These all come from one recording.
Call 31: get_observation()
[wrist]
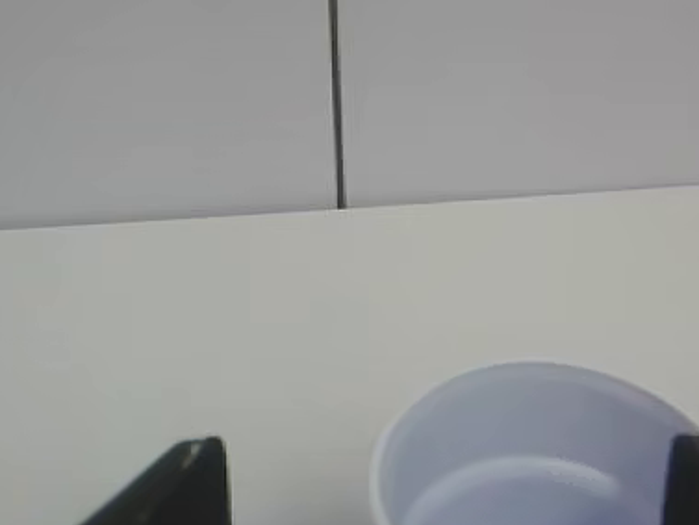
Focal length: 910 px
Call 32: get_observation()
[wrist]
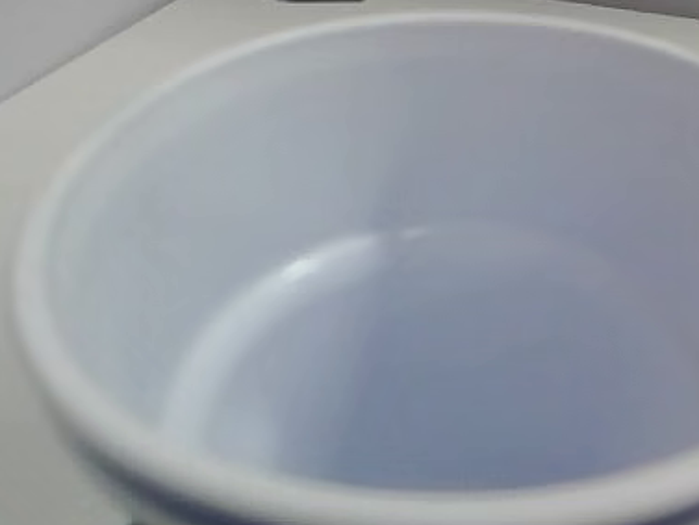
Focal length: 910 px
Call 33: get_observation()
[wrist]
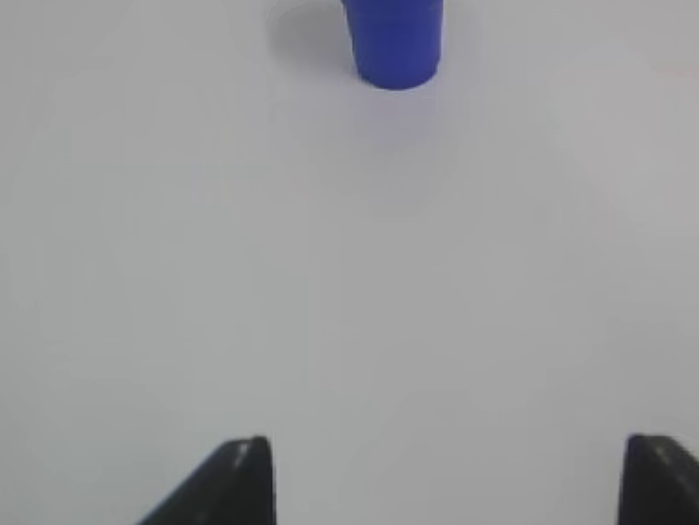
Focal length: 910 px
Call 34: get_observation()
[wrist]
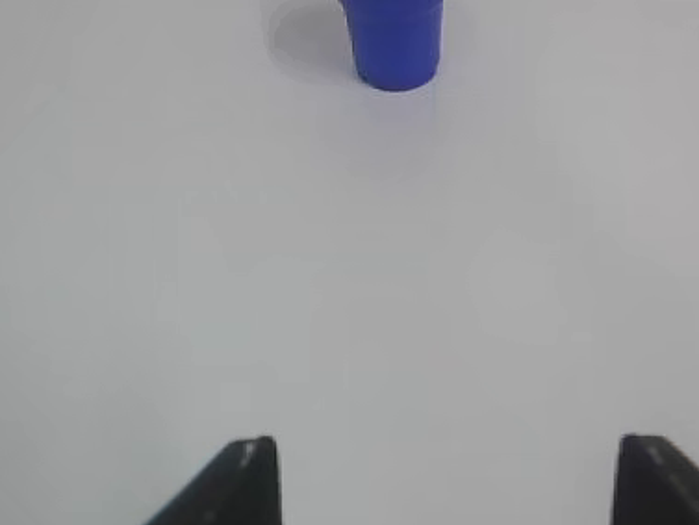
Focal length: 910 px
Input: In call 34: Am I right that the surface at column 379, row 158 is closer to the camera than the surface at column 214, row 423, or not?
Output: no
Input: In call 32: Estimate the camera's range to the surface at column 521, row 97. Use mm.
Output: It's roughly 108mm from the lens.
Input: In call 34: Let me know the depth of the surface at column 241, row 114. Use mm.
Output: It's about 527mm away.
